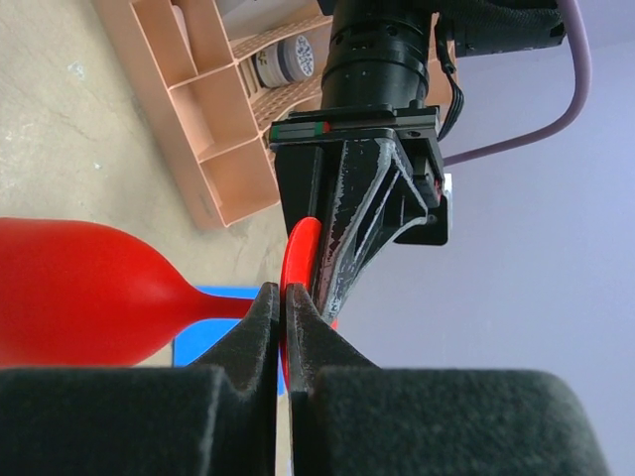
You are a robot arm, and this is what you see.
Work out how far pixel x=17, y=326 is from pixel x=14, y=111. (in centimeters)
24.7
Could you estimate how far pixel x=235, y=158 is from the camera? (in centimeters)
50.7
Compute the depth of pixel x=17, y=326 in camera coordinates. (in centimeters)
14.9
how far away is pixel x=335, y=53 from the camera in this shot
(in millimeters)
238
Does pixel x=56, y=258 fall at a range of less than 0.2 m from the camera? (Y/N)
Y
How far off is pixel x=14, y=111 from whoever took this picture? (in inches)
12.5
